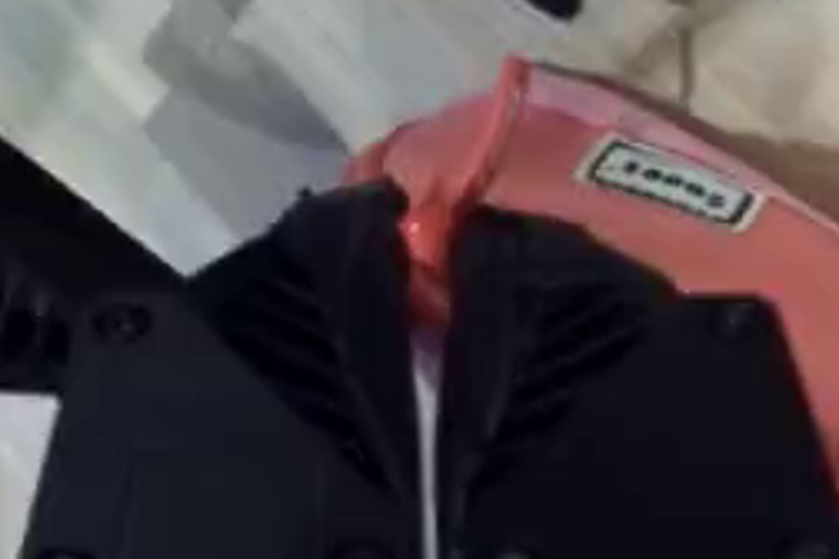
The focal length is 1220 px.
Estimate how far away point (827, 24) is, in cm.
27.9
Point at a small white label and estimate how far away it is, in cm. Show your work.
Pixel: (627, 168)
Edges: (591, 155), (758, 211)
Size in the image = √((758 − 591)² + (211 − 155)²) = 176 px
Physical size ≈ 3.6 cm
Distance from the camera = focal length × physical size / size in the image = 1220 × 3.6 / 176 = 25.0 cm
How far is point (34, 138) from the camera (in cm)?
38.0
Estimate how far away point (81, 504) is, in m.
0.12
